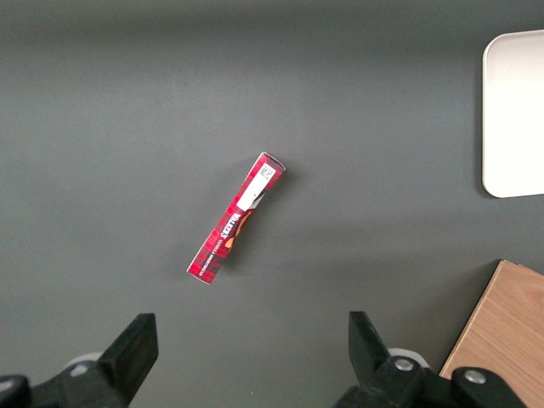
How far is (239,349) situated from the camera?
613 millimetres

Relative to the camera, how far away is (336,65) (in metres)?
0.52

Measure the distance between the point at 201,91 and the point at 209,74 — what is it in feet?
0.10

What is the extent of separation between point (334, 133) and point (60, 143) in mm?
454

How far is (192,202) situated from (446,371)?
1.788 ft

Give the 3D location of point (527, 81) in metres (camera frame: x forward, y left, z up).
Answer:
(0.534, -0.411, 0.207)

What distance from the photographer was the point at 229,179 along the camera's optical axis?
55.5 centimetres

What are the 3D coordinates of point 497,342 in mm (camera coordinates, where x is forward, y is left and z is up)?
(526, -358, -214)

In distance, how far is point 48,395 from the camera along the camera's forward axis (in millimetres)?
93

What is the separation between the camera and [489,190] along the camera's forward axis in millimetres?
560

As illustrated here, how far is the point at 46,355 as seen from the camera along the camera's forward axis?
611 mm

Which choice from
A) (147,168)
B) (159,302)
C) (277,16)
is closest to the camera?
(277,16)

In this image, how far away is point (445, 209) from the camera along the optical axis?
0.57m

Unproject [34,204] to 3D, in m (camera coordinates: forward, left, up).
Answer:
(0.561, 0.412, 0.007)

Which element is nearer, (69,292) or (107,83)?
(107,83)

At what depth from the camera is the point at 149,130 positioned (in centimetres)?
54.2

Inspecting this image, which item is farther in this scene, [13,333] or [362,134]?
[13,333]

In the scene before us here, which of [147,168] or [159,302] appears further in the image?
[159,302]

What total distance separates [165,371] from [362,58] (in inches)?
26.01

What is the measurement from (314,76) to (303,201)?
204 mm

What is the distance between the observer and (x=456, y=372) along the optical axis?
9.4 centimetres

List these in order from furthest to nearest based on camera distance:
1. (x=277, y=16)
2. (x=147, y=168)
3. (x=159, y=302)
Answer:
1. (x=159, y=302)
2. (x=147, y=168)
3. (x=277, y=16)

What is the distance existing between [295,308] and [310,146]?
0.29 m
